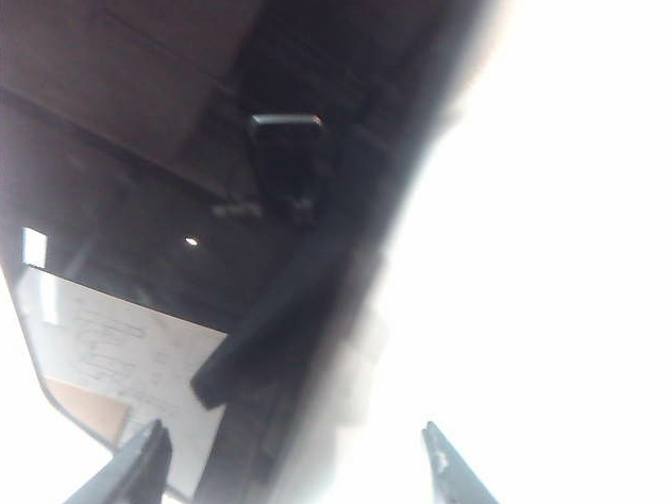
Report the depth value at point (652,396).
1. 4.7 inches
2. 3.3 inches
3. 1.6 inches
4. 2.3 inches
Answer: 2
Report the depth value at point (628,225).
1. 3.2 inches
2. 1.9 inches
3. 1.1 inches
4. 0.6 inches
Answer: 1
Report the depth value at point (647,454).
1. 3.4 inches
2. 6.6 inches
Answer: 1
